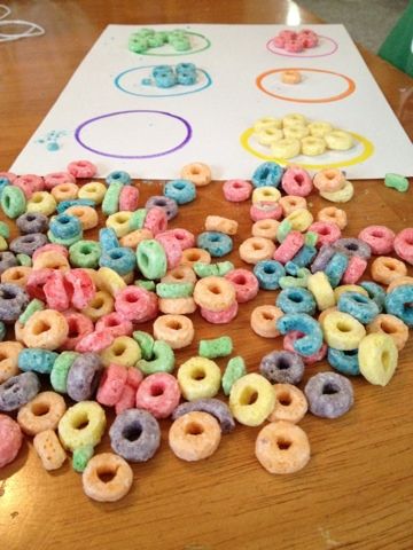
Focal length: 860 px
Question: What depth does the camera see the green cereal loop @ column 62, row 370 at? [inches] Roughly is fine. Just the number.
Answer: 11

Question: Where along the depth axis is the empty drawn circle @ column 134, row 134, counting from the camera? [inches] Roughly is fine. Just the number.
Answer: 17

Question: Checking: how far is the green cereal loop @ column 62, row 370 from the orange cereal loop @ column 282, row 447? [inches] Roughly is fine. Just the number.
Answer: 3

